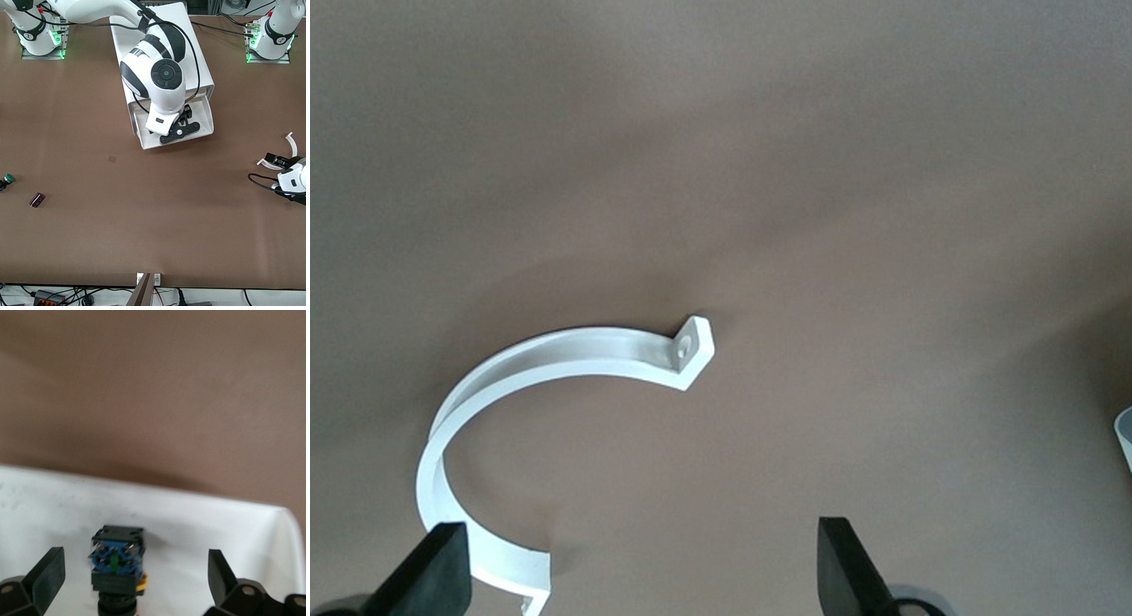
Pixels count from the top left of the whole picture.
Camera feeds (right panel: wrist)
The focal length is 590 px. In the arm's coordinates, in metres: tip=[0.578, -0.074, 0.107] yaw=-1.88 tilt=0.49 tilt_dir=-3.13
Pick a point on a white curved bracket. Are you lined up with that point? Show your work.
White curved bracket: at (520, 378)
Going straight down, the gripper lands at: (615, 314)
Offset right in the image ~ -0.042 m
Offset up in the image ~ -0.011 m
Image right, in the arm's axes = (cos(yaw), sin(yaw)) = (cos(-1.88), sin(-1.88)) = (-0.304, -0.953)
Image up, in the arm's axes = (-sin(yaw), cos(yaw)) = (0.953, -0.304)
Move = offset right * image right + offset up * image up = -0.042 * (-0.304, -0.953) + (-0.011) * (0.953, -0.304) = (0.002, 0.043) m
Goal = tip + move = (0.578, -0.074) + (0.002, 0.043) = (0.580, -0.031) m
Length of the move = sqrt(0.002**2 + 0.043**2) = 0.043 m
Lined up (within 0.02 m)? 0.043 >= 0.02, so no
